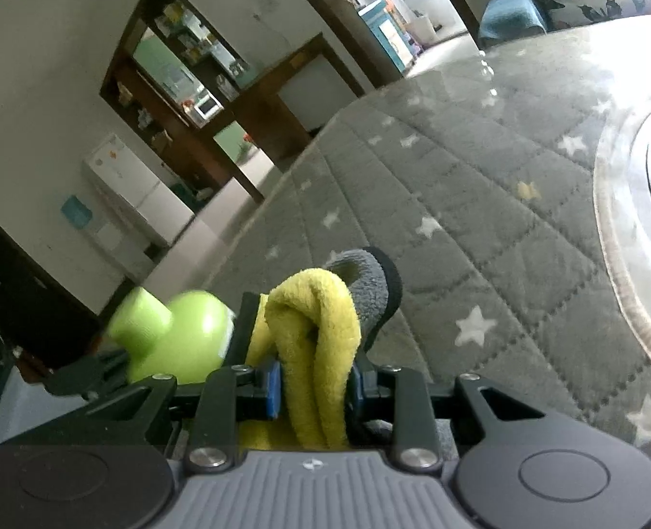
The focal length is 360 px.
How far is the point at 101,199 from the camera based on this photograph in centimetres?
347.5

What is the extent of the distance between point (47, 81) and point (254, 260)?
4.522 meters

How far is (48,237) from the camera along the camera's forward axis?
311.7 cm

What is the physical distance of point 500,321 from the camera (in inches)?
6.52

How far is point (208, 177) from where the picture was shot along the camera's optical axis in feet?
12.318

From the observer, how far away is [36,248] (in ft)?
9.909

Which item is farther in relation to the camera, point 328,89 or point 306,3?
point 328,89

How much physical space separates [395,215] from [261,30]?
8.139 feet

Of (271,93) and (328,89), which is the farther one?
(328,89)

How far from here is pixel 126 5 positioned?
224.1 cm

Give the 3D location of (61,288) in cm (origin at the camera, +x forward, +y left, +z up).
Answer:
(325.3, 298.1, -26.8)

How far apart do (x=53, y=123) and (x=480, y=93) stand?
14.663ft

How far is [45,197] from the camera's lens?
305.2cm

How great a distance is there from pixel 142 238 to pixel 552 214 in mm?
4209

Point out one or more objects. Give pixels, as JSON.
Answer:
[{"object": "round silver turntable", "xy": [641, 202]}]

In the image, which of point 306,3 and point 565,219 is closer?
point 565,219

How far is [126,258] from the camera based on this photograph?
3668 millimetres

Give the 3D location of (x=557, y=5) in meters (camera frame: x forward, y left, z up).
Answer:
(0.939, -0.959, 1.057)
